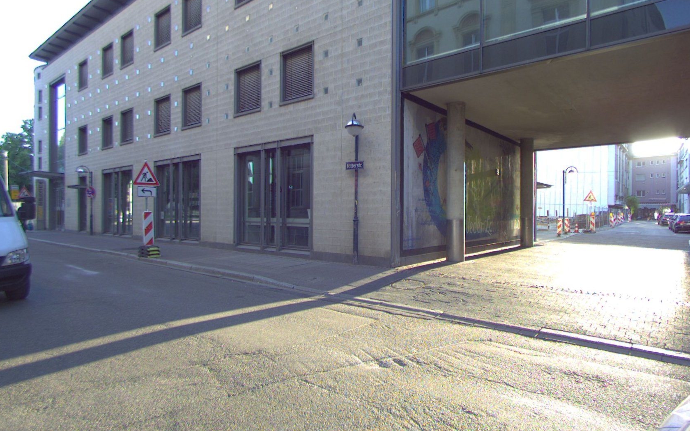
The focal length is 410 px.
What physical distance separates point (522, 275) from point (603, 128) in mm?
9414

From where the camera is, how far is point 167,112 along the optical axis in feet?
57.3

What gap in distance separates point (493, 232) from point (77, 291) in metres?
12.6

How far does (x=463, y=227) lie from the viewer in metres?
12.7

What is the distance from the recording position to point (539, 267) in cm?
975

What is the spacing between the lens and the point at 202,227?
15410 mm

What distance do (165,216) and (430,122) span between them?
12.8 m

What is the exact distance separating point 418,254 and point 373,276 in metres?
2.21

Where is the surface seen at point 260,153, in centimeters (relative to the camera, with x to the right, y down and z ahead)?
(-266, -189, 1304)

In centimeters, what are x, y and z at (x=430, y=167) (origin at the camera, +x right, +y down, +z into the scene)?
(234, -125, 1105)

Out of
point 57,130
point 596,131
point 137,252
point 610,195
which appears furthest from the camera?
point 610,195

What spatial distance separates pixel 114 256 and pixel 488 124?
13222mm

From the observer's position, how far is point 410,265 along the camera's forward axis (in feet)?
32.3

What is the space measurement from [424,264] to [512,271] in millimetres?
2070

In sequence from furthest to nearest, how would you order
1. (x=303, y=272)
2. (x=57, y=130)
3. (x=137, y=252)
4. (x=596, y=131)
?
(x=57, y=130) → (x=596, y=131) → (x=137, y=252) → (x=303, y=272)

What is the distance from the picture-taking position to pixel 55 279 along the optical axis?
866cm

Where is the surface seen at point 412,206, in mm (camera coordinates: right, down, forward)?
(1730, -212, 10367)

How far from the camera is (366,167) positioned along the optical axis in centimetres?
1033

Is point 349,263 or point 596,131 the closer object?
point 349,263

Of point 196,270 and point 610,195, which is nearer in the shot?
point 196,270

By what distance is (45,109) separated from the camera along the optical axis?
28.4m

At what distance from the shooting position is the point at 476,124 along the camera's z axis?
13.5 m

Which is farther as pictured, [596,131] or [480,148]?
[596,131]
